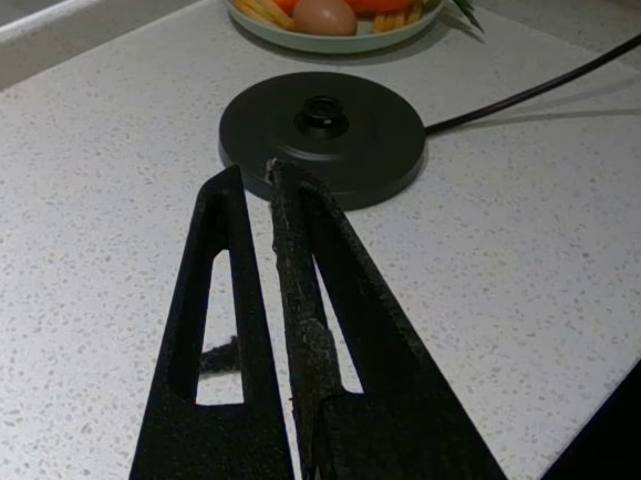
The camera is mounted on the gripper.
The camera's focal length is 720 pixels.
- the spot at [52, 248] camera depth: 42 centimetres
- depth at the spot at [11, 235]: 42 centimetres
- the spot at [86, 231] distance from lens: 43 centimetres
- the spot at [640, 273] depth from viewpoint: 43 centimetres
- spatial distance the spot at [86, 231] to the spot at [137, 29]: 25 centimetres
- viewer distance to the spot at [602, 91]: 56 centimetres
